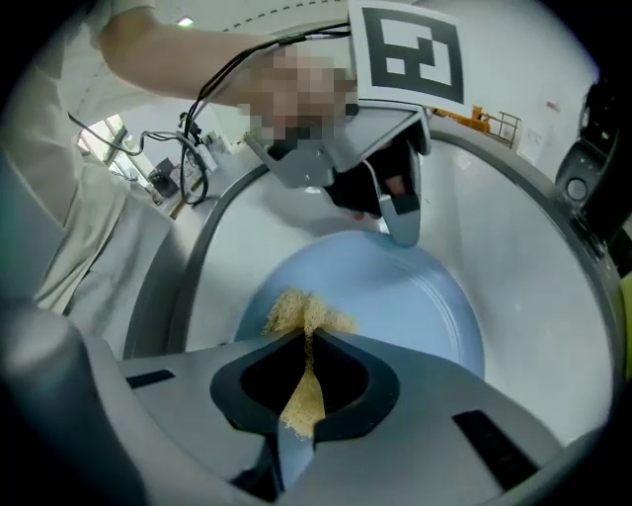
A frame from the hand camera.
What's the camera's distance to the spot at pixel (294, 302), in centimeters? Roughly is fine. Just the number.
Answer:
11
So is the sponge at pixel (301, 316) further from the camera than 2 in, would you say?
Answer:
Yes
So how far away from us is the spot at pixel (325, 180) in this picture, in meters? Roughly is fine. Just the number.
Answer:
0.11
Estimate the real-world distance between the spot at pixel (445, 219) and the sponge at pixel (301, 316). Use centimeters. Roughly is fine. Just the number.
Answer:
23
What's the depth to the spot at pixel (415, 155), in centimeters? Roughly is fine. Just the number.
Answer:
8
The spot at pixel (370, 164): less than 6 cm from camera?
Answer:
No
